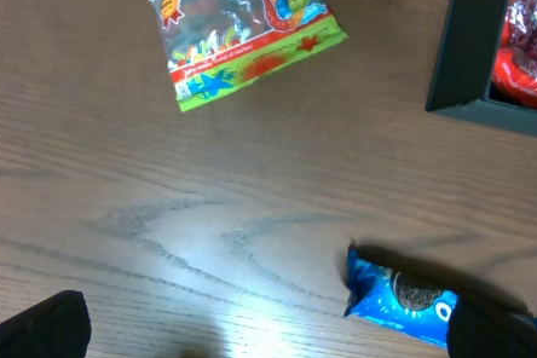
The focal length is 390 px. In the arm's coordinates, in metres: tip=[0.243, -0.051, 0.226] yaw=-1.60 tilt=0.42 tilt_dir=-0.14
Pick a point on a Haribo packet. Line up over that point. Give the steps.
Haribo packet: at (244, 15)
Spot straight below the gripper: (249, 202)
Error right in the image ≈ -0.006 m
Error up in the image ≈ 0.144 m
Image right, in the arm's axes = (cos(yaw), sin(yaw)) = (cos(-1.60), sin(-1.60)) = (-0.029, -1.000)
Image up, in the arm's axes = (-sin(yaw), cos(yaw)) = (1.000, -0.029)
Move = error right × image right + error up × image up = -0.006 × (-0.029, -1.000) + 0.144 × (1.000, -0.029) = (0.144, 0.002) m
Goal = tip + move = (0.243, -0.051) + (0.144, 0.002) = (0.387, -0.049) m
Distance to move = √(0.144² + 0.002²) = 0.144 m
Lined up already (within 0.02 m)? 0.144 ≥ 0.02, so no
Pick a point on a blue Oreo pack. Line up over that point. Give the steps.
Blue Oreo pack: at (409, 307)
Spot straight below the gripper: (249, 202)
Error right in the image ≈ 0.122 m
Error up in the image ≈ -0.074 m
Image right, in the arm's axes = (cos(yaw), sin(yaw)) = (cos(-1.60), sin(-1.60)) = (-0.029, -1.000)
Image up, in the arm's axes = (-sin(yaw), cos(yaw)) = (1.000, -0.029)
Move = error right × image right + error up × image up = 0.122 × (-0.029, -1.000) + (-0.074) × (1.000, -0.029) = (-0.078, -0.120) m
Goal = tip + move = (0.243, -0.051) + (-0.078, -0.120) = (0.165, -0.171) m
Distance to move = √((-0.078)² + (-0.120)²) = 0.143 m
Lined up already (within 0.02 m)? 0.143 ≥ 0.02, so no
